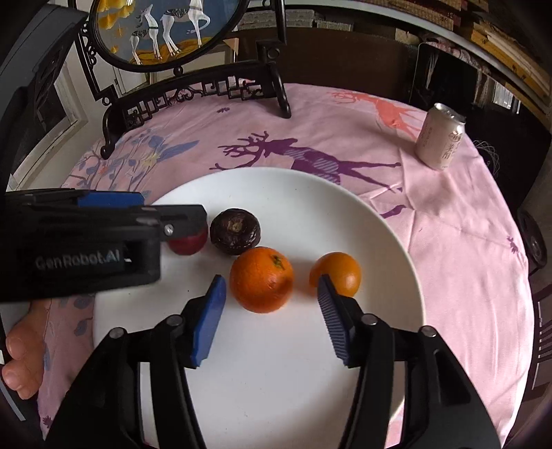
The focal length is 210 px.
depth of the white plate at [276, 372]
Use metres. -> 0.123 metres
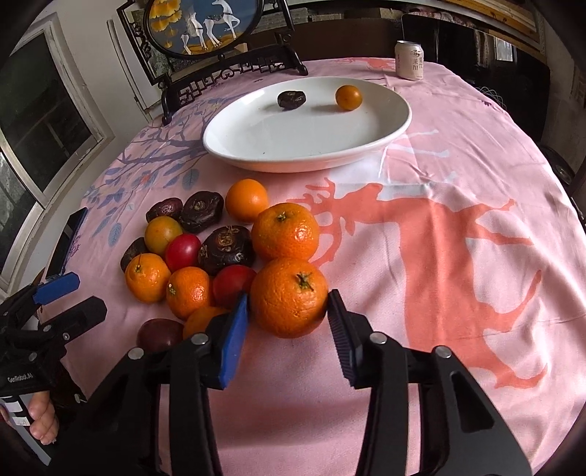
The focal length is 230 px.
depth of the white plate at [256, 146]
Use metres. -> 0.250 metres
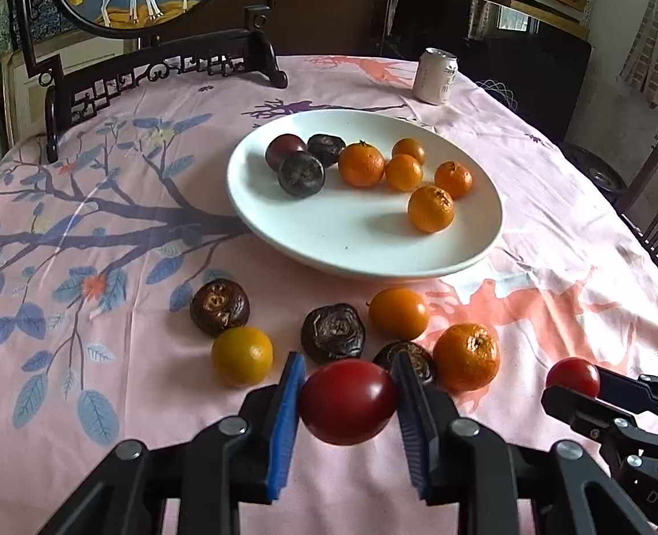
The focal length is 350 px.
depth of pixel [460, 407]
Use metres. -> 0.205 metres
